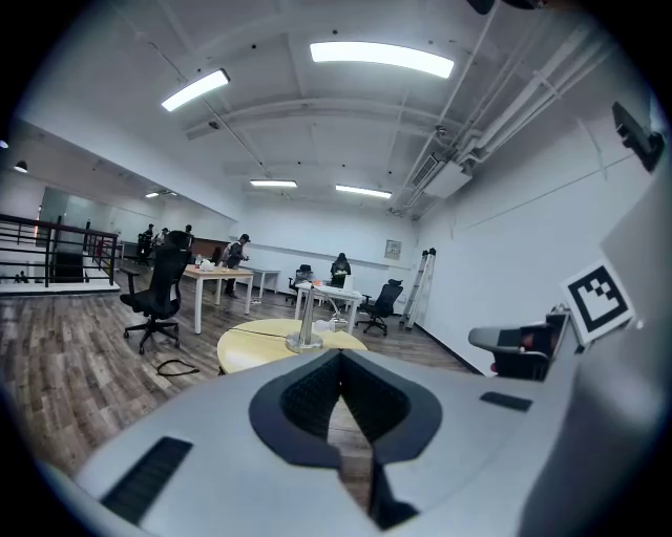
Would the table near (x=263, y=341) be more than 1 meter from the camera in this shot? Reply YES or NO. NO
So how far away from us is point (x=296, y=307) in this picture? approx. 2.08 meters
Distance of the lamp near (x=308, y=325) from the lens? approx. 0.59 meters
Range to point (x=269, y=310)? approx. 3.01 meters
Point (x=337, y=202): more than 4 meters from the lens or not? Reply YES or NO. YES
